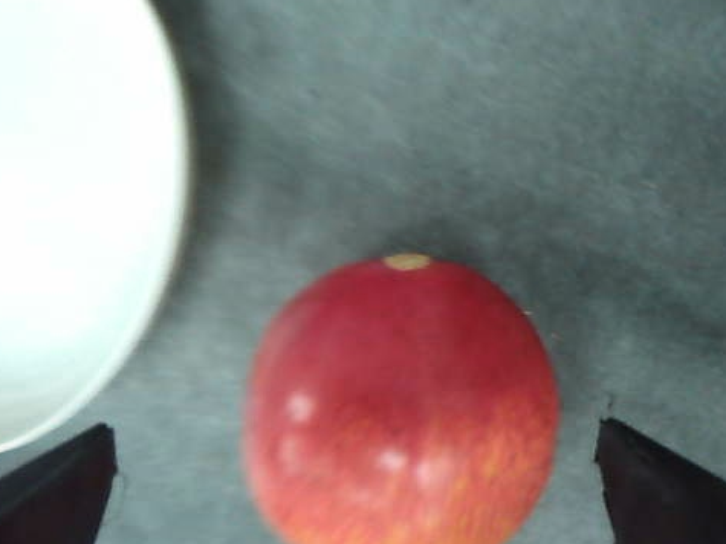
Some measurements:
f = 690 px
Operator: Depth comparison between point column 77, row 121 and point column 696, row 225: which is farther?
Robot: Point column 77, row 121
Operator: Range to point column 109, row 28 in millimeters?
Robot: 239mm
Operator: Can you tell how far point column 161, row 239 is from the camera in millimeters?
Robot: 225mm
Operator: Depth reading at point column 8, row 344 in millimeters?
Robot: 257mm
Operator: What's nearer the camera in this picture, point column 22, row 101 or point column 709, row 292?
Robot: Point column 709, row 292
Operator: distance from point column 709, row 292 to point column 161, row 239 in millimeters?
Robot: 164mm
